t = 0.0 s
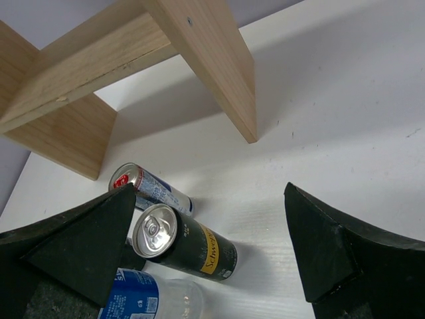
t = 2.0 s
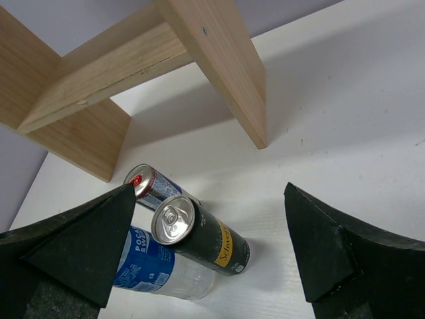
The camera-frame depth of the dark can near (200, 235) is 26.2 cm.
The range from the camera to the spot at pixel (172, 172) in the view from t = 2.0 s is 52.0 cm.
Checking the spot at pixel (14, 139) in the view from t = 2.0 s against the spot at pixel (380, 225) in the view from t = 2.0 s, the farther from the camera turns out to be the spot at pixel (14, 139) in the view from t = 2.0 s.
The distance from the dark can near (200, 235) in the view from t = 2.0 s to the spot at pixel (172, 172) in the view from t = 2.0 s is 27.2 cm.
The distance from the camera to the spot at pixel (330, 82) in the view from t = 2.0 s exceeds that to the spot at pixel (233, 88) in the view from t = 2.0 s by 8.7 cm.
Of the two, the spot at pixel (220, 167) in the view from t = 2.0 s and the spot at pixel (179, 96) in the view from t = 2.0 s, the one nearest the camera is the spot at pixel (220, 167) in the view from t = 2.0 s.
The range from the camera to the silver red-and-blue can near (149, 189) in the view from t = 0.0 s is 33.9 cm.
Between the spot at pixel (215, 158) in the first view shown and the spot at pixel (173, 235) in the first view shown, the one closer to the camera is the spot at pixel (173, 235) in the first view shown.
